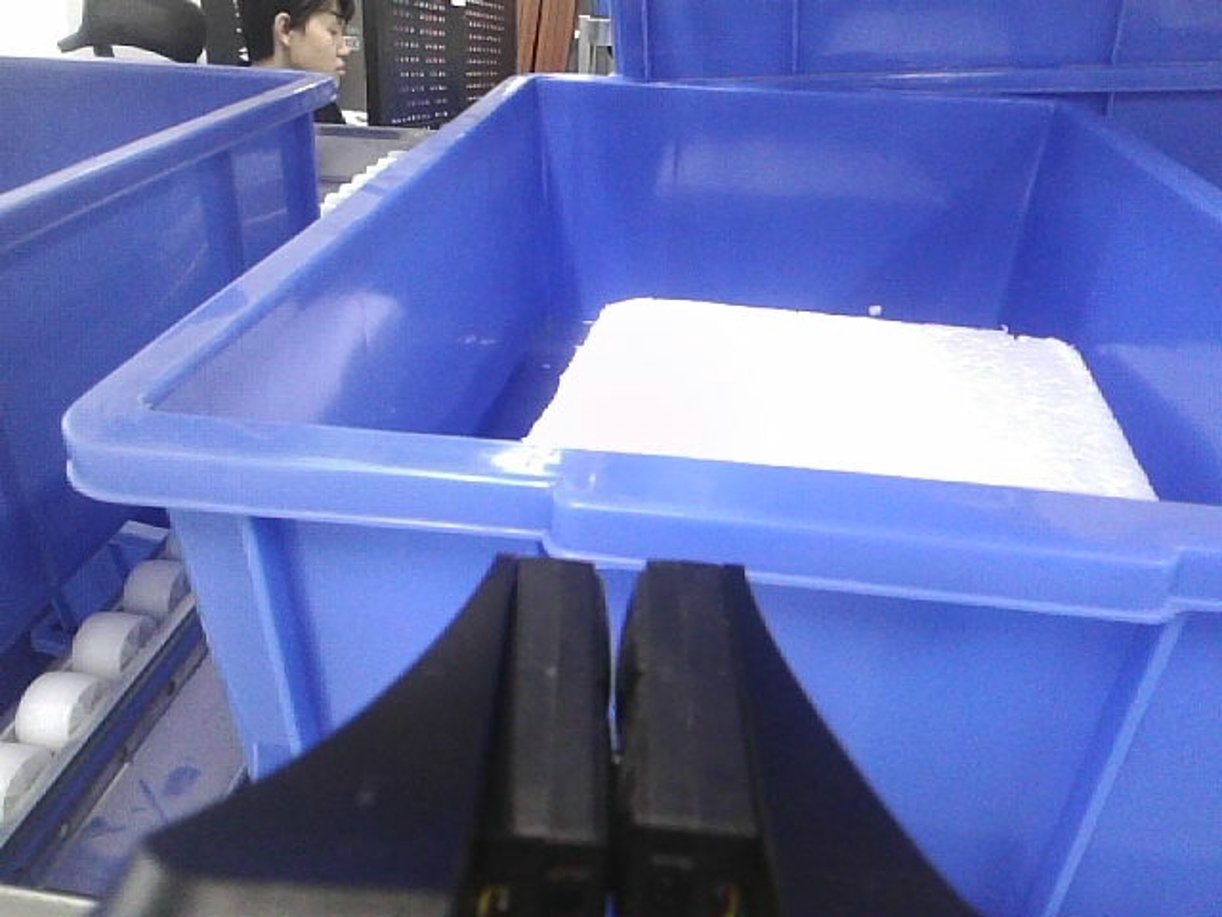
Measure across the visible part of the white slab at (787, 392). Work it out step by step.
Physical size ≈ 24.5 cm
Opposite edges: (560, 379), (1112, 412)
Apparent size = √((1112 − 560)² + (412 − 379)²) = 553 px
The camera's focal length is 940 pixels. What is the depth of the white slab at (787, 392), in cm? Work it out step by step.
Distance from the camera = focal length × physical size ÷ apparent size = 940 × 24.5 ÷ 553 = 41.6 cm
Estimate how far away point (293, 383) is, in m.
0.287
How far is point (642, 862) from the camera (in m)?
0.075
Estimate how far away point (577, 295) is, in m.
0.672
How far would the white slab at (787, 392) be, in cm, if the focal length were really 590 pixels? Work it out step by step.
Distance from the camera = focal length × physical size ÷ apparent size = 590 × 24.5 ÷ 553 = 26.1 cm
